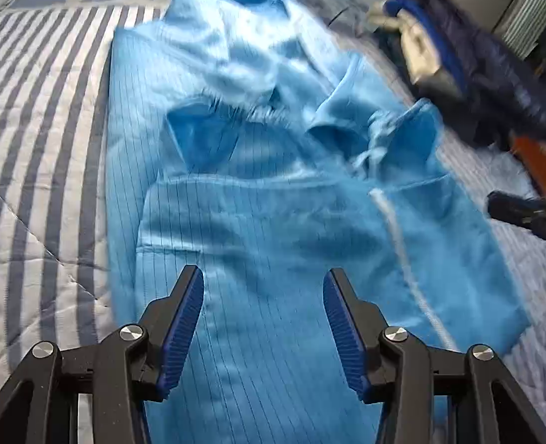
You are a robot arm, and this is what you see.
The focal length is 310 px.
Under 0.2 meters from the camera, the spot at pixel (213,20)?
Nope
I want to know how far the spot at pixel (26,149) is from the camera.
Depth: 0.157 meters.
camera to the spot at pixel (400,180) longer than camera to the spot at pixel (81,284)?
Yep
depth of the spot at pixel (128,115)
About 0.189 meters.
